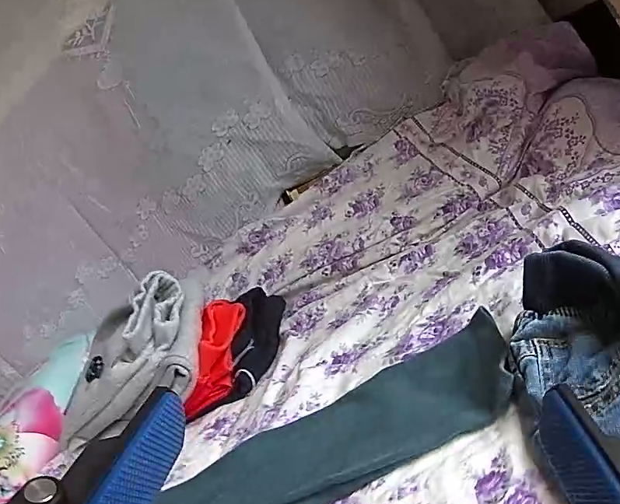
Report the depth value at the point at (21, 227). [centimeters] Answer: 90.2 centimeters
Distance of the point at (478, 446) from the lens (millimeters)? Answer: 214 millimeters
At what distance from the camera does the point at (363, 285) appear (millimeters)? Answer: 540 millimeters
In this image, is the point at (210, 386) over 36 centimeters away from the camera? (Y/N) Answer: Y
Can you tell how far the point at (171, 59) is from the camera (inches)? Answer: 30.0 inches
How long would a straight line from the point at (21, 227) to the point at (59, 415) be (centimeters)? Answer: 43.1 centimeters
